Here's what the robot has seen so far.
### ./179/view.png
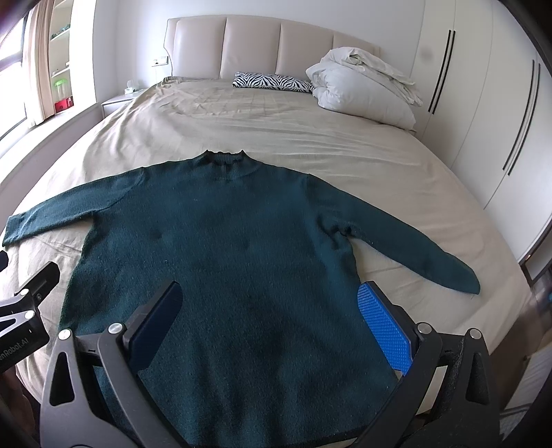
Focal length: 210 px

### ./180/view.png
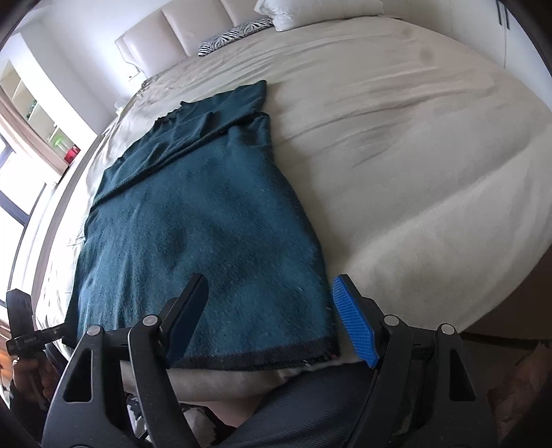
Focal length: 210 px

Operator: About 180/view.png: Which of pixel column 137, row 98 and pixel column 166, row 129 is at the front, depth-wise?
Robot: pixel column 166, row 129
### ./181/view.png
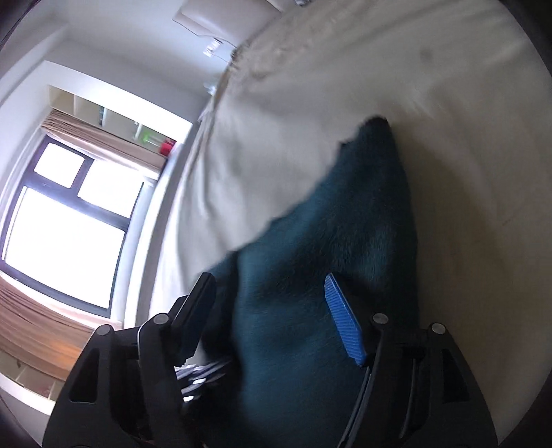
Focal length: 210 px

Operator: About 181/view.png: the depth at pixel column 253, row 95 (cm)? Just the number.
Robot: 50.2
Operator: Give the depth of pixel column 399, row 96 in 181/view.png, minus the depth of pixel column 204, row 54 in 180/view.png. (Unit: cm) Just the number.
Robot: -115.1
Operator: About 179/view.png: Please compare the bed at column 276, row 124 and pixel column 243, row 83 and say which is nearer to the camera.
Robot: bed at column 276, row 124
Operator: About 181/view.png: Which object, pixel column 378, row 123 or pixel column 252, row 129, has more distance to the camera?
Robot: pixel column 252, row 129
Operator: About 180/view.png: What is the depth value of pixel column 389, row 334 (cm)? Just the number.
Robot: 6.4
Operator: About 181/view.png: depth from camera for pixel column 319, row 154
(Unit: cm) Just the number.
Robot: 23.5
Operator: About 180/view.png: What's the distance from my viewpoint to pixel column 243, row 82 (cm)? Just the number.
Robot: 49.6
